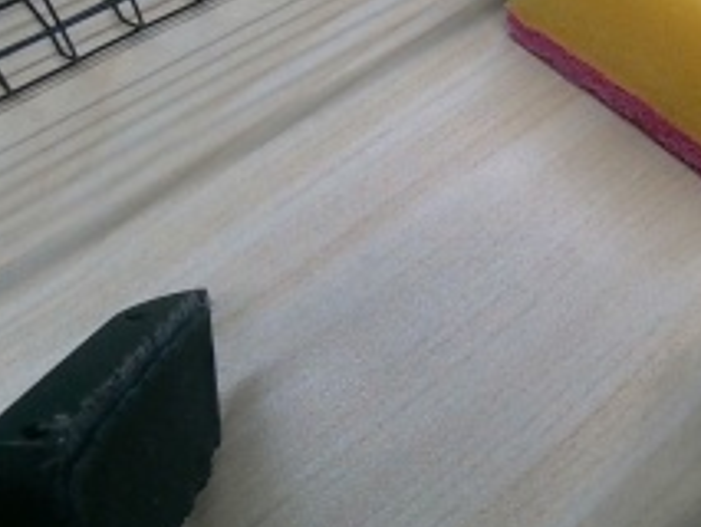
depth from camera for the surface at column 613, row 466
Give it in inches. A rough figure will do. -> 4 in
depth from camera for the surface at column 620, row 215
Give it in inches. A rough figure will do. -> 5 in
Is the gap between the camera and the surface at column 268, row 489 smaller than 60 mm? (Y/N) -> N
